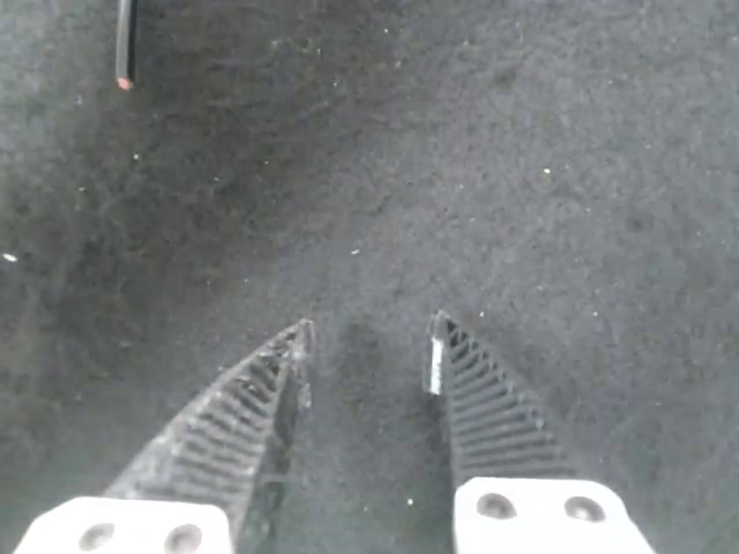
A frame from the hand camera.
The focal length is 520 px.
### Determine whether the spot at pixel [453, 409] or the spot at pixel [478, 20] is closer to the camera. Answer in a sentence.
Of the two, the spot at pixel [453, 409] and the spot at pixel [478, 20], the one nearest the camera is the spot at pixel [453, 409].

### How far off is the spot at pixel [461, 409] from whoever took this picture (cm)? Answer in a sentence.
The spot at pixel [461, 409] appears at a camera distance of 9.9 centimeters.

### Say the depth of the spot at pixel [659, 300]. Give it in cm. Answer in a sentence.
Looking through the camera, the spot at pixel [659, 300] is about 13.8 centimeters away.

### Camera distance of the spot at pixel [485, 305] (cm)? Answer in a sentence.
Seen from the camera, the spot at pixel [485, 305] lies at a depth of 13.6 centimeters.

